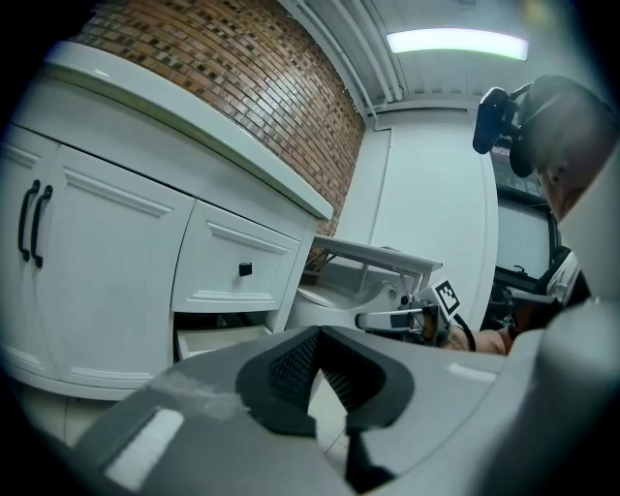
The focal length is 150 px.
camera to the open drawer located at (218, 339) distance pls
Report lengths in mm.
Approximately 329mm.
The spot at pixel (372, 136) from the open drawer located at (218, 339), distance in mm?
Approximately 2161mm.
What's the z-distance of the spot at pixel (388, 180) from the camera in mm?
Approximately 1208mm.
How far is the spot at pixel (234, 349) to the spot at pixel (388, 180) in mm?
Approximately 1542mm.
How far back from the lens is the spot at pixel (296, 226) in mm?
Approximately 417mm.
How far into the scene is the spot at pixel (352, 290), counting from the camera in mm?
Approximately 1133mm.
